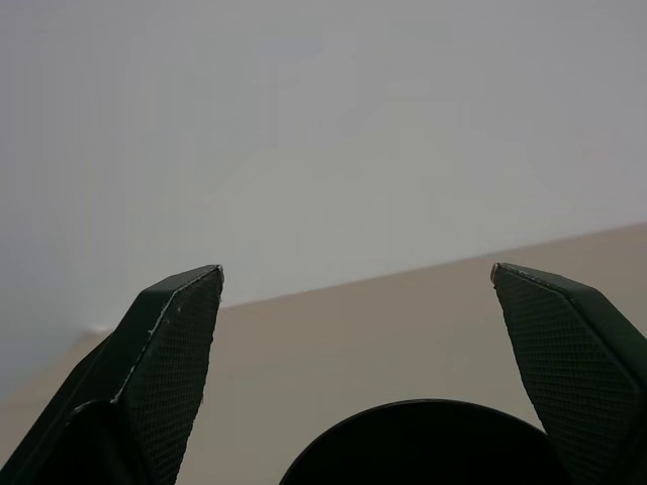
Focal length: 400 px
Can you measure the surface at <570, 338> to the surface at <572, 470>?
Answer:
1.0in.
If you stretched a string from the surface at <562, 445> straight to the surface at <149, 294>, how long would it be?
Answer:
3.3in.
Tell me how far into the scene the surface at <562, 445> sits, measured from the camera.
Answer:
3.0in.
